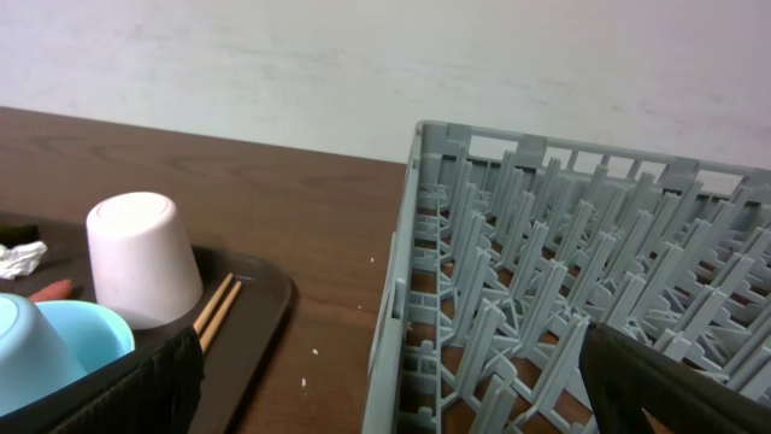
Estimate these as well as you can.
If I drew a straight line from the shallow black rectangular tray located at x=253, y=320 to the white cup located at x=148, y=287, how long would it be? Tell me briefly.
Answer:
Around 7.9 centimeters.
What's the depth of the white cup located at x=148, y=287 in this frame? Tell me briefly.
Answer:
Roughly 27.8 centimeters from the viewpoint.
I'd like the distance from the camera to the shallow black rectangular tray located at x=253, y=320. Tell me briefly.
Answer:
That's 31.1 centimeters.
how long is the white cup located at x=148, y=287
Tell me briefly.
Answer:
I'd put the white cup located at x=148, y=287 at 10.1 centimeters.
